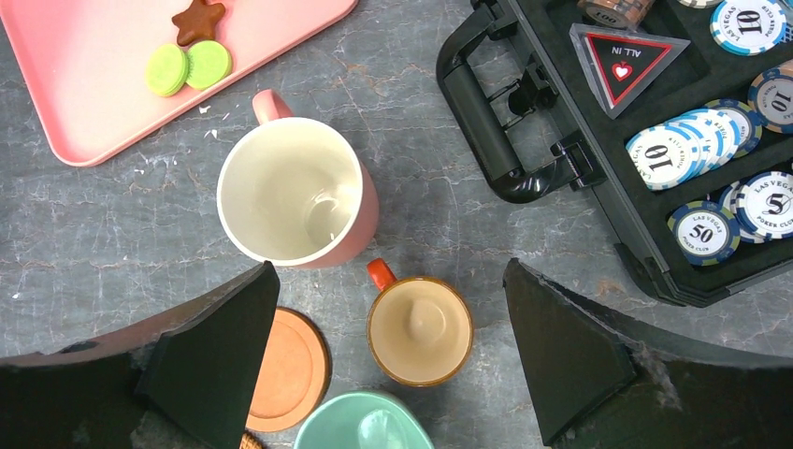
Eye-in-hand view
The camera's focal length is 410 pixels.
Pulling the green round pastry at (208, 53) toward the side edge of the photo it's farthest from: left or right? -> Right
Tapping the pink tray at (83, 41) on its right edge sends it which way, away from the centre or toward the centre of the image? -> Away from the centre
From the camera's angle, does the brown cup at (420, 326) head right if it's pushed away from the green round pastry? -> Yes
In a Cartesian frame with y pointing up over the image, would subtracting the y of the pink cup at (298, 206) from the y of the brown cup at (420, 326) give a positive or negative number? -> Negative
